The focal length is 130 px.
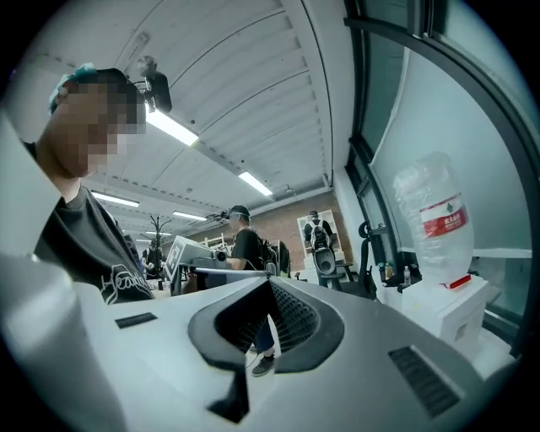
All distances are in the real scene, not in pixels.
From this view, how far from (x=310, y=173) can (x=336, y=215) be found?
144.2 cm

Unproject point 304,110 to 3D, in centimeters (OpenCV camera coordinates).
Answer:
(49.8, -152.9, 153.4)

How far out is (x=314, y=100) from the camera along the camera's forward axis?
4.557 feet

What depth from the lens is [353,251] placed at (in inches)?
118.18

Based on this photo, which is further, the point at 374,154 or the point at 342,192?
the point at 342,192

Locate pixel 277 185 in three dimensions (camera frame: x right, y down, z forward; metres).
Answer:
(0.204, -0.849, 3.656)

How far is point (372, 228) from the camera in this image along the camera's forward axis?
213.8 centimetres

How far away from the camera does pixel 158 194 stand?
8.499 ft

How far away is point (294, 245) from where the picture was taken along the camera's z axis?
390.7 centimetres

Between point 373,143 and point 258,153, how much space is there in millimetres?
1932

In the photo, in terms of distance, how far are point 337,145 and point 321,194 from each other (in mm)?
1991

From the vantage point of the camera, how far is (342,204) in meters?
2.974

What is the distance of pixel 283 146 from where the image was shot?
7.340 ft

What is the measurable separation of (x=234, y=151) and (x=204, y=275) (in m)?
2.394

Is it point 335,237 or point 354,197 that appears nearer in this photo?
point 354,197

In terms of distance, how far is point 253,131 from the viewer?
178.9 cm

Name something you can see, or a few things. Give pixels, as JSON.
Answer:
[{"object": "dispenser", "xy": [450, 316]}]

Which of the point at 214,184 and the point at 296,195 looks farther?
the point at 296,195
